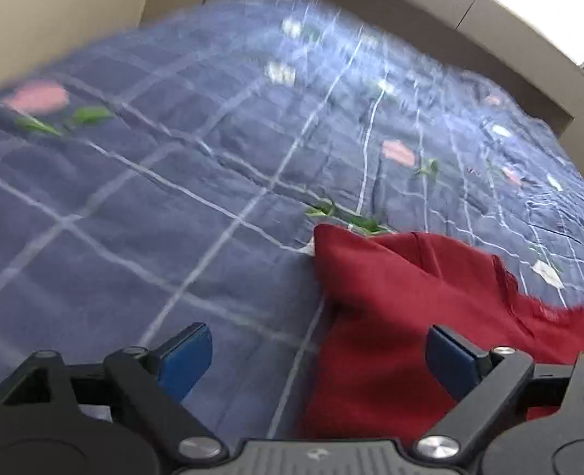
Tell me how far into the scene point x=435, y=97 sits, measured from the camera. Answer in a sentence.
Point x=435, y=97 sits 28.8 inches from the camera.
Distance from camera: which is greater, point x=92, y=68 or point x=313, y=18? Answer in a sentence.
Given point x=92, y=68 and point x=313, y=18, the farther one from the lens is point x=313, y=18.
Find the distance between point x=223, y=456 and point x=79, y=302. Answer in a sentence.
The straight-line distance between point x=223, y=456 and point x=79, y=302 is 4.9 inches.
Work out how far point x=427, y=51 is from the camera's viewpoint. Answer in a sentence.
The distance between the camera and point x=427, y=51 comes out to 61.4 inches.
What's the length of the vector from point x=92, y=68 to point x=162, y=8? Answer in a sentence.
The vector from point x=92, y=68 to point x=162, y=8 has a length of 59.9 inches.
